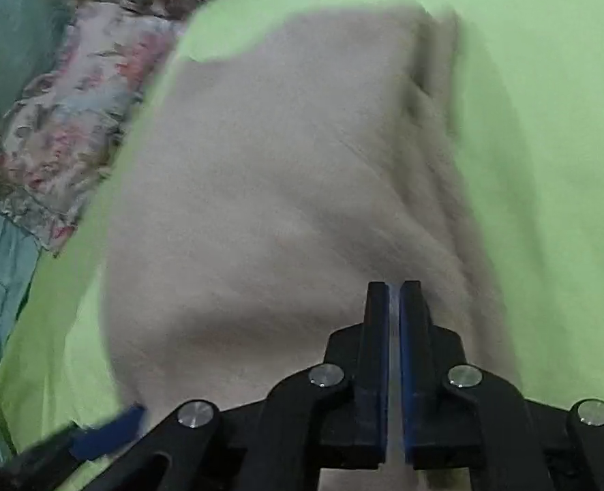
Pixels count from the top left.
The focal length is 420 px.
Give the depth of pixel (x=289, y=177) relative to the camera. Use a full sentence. Pixel (x=289, y=177) has a depth from the camera of 165 mm.
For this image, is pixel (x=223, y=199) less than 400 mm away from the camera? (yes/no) Yes
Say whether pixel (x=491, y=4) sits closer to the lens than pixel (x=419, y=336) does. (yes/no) No
